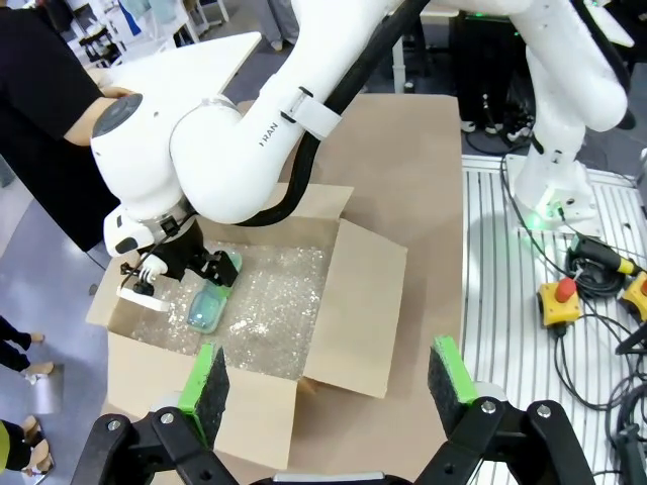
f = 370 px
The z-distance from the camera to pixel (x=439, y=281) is 58.2 cm.
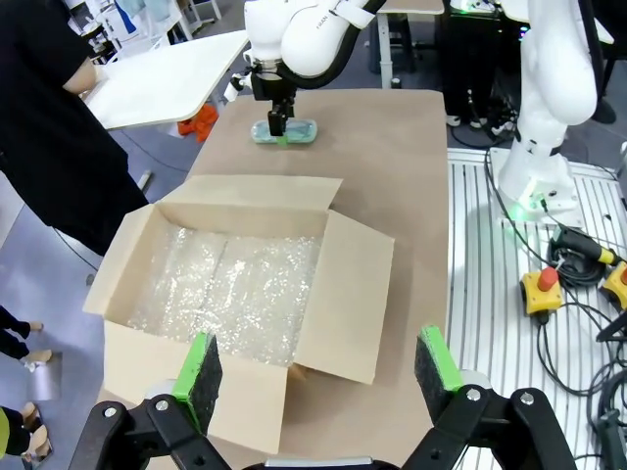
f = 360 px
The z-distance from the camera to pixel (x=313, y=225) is 61.2 cm.
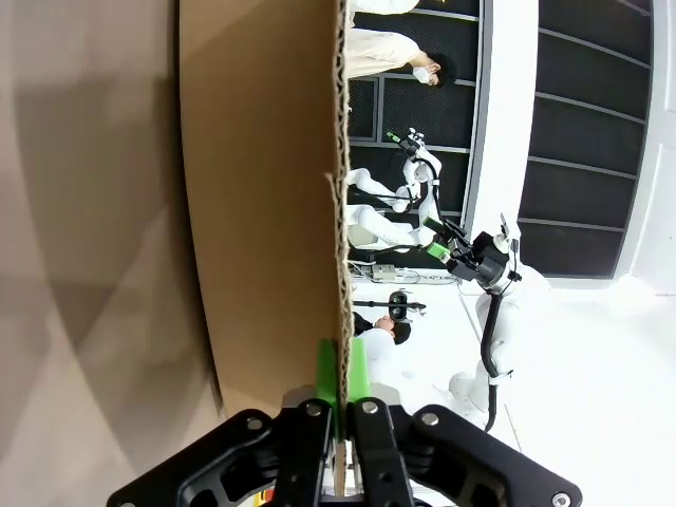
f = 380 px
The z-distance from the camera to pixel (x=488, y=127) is 411.1 cm.
